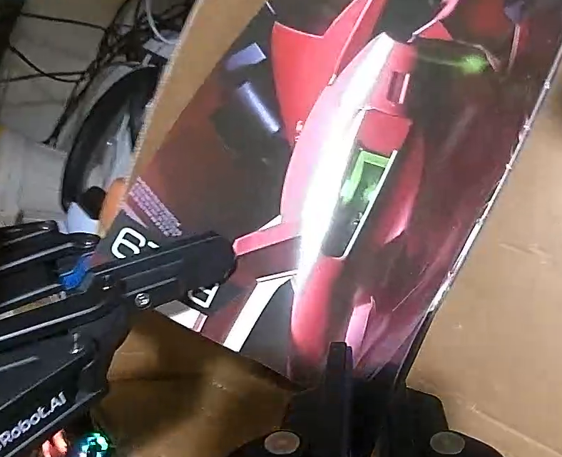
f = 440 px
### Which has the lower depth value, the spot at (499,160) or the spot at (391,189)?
The spot at (499,160).

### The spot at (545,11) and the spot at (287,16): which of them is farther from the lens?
The spot at (287,16).

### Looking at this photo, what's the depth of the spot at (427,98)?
0.126 metres.

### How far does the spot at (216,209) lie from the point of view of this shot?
0.161 metres.

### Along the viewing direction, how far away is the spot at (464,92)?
0.117 metres.

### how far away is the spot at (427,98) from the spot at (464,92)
0.012 metres.

